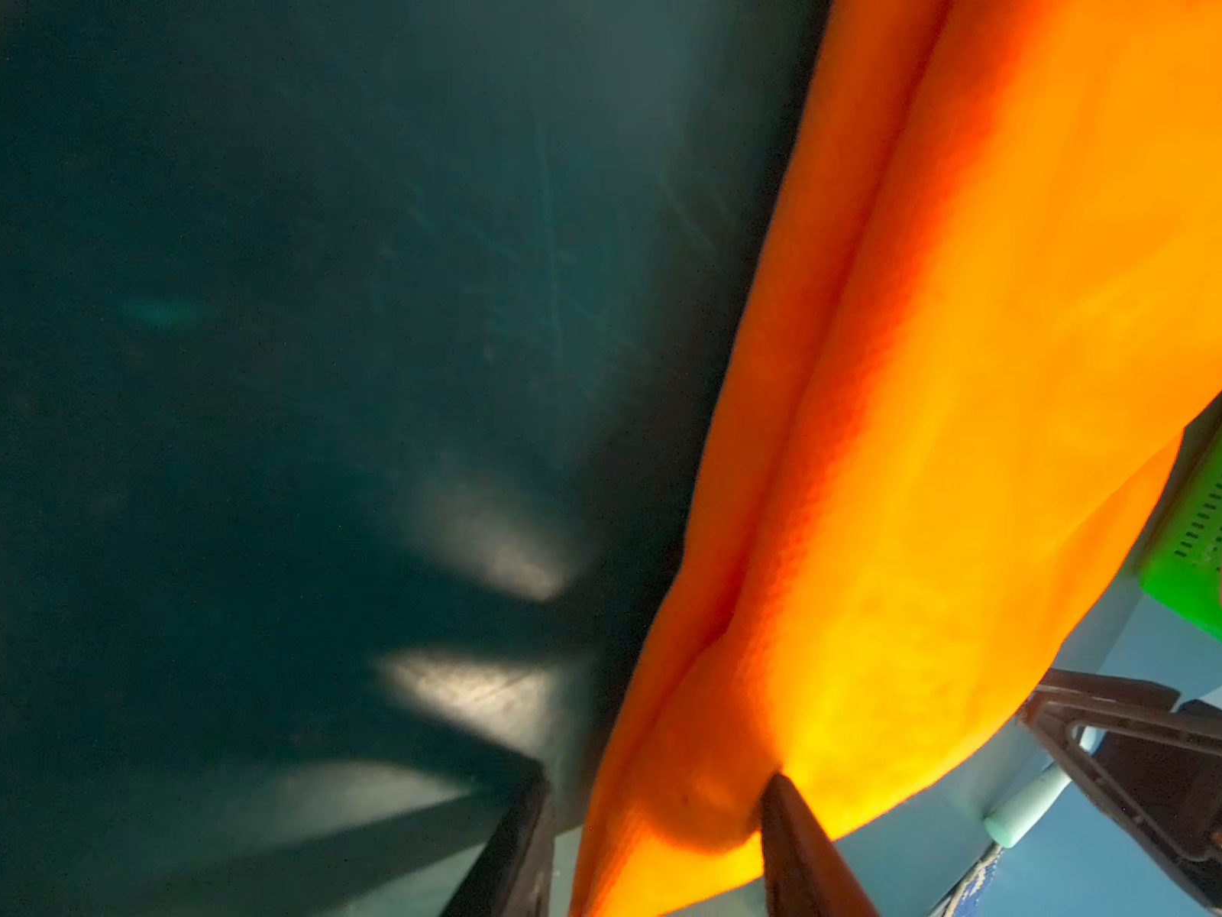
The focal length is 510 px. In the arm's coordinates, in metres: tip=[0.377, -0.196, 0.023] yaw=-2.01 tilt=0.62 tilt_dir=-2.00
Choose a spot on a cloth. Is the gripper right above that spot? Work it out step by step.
Cloth: pixel (964, 326)
Spot straight below the gripper: (652, 784)
Gap right in the picture ≈ 0.041 m
Gap up in the picture ≈ 0.075 m
Picture right, in the arm's axes = (cos(yaw), sin(yaw)) = (cos(-2.01), sin(-2.01)) = (-0.425, -0.905)
Picture up, in the arm's axes = (-sin(yaw), cos(yaw)) = (0.905, -0.425)
Move = gap right · picture right + gap up · picture up = 0.041 · (-0.425, -0.905) + 0.075 · (0.905, -0.425) = (0.050, -0.069) m
Target = tip + move = (0.377, -0.196) + (0.050, -0.069) = (0.427, -0.265) m
Distance to move = √(0.050² + (-0.069)²) = 0.085 m
Lined up (within 0.02 m)? 0.085 ≥ 0.02, so no
